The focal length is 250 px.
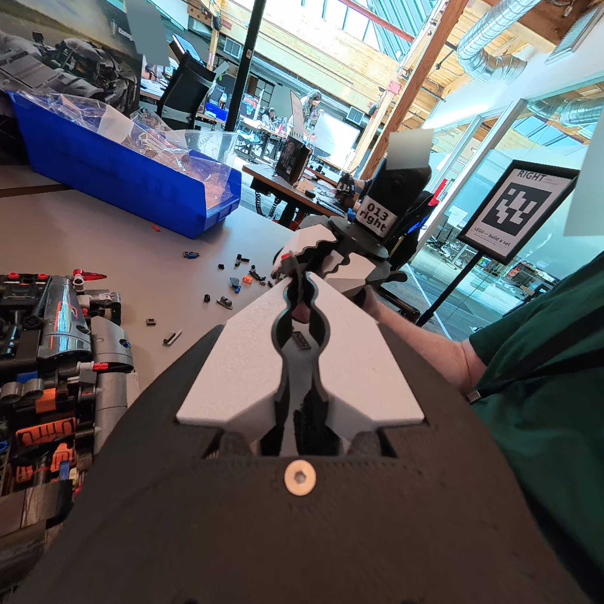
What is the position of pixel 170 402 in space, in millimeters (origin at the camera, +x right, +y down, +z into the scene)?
(-35, 27, 67)

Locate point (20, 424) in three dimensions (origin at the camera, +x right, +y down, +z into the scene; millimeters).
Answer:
(-159, 70, 144)

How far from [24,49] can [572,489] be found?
785mm

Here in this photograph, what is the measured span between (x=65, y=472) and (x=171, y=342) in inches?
5.29

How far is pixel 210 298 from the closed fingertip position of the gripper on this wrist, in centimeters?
22.0

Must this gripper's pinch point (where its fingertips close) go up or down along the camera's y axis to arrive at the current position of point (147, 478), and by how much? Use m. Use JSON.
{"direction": "down", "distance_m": 0.052}

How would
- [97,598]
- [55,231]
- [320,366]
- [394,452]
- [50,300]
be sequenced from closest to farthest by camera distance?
[97,598] < [394,452] < [320,366] < [50,300] < [55,231]

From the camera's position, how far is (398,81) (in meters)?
4.884

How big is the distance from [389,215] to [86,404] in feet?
0.951

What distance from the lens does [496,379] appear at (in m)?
0.326

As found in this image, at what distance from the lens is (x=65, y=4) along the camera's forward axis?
0.373m

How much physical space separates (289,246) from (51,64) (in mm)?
531

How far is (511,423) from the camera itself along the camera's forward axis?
269mm

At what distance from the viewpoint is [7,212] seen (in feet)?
1.021

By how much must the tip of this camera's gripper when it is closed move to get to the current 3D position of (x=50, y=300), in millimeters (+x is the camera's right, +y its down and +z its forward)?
(-181, 15, 30)

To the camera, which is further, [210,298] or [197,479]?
[210,298]

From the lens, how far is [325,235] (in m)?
0.228

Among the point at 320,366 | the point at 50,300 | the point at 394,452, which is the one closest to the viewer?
the point at 394,452

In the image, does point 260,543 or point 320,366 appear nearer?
point 260,543

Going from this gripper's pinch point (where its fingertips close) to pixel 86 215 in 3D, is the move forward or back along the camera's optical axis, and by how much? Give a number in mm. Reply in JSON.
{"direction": "forward", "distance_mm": 221}

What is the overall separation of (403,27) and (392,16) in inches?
9.09

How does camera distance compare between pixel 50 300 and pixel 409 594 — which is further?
pixel 50 300

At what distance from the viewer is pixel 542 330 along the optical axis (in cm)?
29.4

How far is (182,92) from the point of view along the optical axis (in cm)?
188.7

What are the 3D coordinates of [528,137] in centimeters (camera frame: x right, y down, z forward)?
(318.1, -231.9, 356.2)

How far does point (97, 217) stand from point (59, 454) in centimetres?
36.2

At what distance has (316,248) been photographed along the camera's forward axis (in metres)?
0.201
